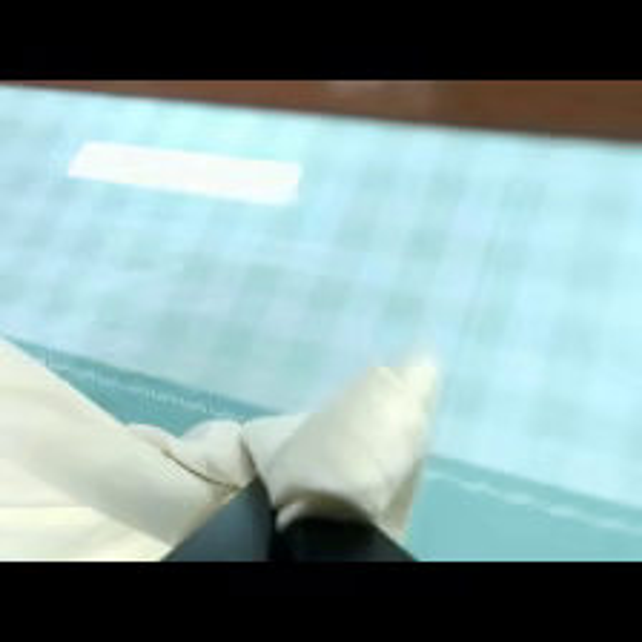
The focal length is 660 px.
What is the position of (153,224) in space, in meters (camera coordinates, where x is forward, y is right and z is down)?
(0.788, -0.150, -0.158)

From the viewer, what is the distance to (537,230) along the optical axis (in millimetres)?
655

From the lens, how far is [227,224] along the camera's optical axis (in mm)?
760

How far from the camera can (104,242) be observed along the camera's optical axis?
2.609 feet

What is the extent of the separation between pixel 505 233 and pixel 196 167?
1.241 ft

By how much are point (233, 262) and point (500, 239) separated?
0.929 ft

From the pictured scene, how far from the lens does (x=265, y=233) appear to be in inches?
29.19

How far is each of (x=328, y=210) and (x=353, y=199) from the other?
0.031 m

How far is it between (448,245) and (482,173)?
0.098 metres

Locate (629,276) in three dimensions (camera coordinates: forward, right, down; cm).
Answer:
(60.8, 32.3, -7.4)

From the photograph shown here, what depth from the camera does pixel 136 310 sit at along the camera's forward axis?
0.740 m

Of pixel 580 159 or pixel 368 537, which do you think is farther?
pixel 580 159

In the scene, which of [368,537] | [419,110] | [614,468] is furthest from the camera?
[419,110]

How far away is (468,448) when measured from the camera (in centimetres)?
57.6

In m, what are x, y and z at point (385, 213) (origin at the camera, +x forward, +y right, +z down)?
(0.714, 0.116, -0.156)

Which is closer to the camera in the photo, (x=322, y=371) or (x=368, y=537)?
(x=368, y=537)

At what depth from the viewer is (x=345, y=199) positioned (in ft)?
2.415

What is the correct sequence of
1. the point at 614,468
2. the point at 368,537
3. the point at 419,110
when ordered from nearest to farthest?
1. the point at 368,537
2. the point at 614,468
3. the point at 419,110

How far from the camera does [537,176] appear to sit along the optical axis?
2.247 feet

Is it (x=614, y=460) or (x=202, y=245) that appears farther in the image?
(x=202, y=245)

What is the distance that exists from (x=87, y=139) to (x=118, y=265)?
223mm

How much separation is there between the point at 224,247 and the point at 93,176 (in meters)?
0.234

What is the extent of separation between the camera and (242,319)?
0.699 meters
